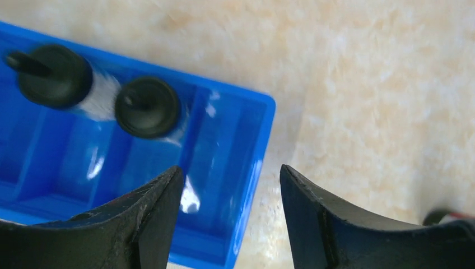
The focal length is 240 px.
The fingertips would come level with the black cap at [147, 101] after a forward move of 9.0 centimetres.
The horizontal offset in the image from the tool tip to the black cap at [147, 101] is 8.0 centimetres to the left.
